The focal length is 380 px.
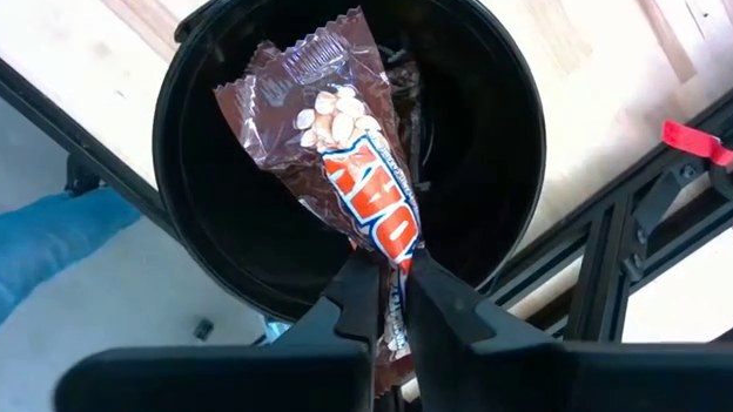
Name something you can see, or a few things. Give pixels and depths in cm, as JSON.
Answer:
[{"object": "black bucket", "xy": [224, 249], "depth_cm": 16.5}, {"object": "brown bar", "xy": [355, 188], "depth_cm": 9.4}]

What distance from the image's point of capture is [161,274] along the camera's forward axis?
1.208 m

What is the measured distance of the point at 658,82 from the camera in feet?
0.815

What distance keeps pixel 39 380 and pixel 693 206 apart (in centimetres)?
186.9

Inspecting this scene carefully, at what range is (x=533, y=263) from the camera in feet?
0.896

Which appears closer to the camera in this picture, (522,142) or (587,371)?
(587,371)

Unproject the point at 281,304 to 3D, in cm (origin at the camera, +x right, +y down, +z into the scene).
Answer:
(-3.7, 4.3, 16.8)

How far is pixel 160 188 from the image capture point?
0.142 m

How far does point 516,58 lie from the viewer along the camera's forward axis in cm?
13.0

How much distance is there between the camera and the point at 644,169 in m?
0.256

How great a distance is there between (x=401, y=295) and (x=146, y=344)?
1492 millimetres

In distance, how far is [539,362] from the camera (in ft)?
0.139

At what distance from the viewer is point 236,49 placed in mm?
144

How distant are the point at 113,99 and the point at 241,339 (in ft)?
3.969

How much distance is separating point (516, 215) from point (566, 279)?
16.3 cm

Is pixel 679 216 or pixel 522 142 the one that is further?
pixel 679 216

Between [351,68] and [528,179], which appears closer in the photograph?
[351,68]

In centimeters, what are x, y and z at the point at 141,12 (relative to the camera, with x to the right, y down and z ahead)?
(-13.4, -11.6, 22.5)
